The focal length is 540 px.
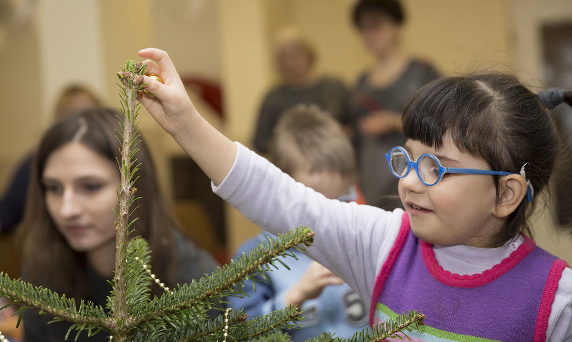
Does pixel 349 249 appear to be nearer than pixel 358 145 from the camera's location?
Yes

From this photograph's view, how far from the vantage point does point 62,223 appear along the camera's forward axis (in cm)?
118

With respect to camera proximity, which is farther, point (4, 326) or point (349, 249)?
point (4, 326)

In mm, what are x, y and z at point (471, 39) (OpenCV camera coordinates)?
(1344, -955, 3936)

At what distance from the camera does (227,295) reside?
0.53 metres

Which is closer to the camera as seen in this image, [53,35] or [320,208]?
[320,208]

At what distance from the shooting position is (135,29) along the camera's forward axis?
10.9 feet

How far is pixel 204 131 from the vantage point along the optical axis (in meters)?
0.71

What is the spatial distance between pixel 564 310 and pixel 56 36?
324 centimetres

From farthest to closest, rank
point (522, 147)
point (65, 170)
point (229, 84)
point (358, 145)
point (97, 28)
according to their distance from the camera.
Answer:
1. point (229, 84)
2. point (97, 28)
3. point (358, 145)
4. point (65, 170)
5. point (522, 147)

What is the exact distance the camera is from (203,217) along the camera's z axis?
283 centimetres

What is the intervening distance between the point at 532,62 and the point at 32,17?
343 centimetres

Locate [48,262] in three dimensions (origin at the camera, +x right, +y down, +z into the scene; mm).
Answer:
(-537, 206, 1229)

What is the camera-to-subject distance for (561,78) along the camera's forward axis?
377 centimetres

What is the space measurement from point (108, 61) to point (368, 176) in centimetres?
190

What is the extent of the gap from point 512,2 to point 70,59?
2994 mm

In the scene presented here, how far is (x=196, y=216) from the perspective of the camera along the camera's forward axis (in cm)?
279

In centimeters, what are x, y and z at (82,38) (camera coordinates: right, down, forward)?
(-121, -79, 323)

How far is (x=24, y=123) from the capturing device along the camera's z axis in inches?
156

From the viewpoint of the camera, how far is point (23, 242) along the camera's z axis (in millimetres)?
1665

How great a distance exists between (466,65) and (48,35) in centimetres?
300

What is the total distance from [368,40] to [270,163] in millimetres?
1704

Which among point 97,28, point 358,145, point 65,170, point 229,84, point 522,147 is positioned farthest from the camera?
point 229,84
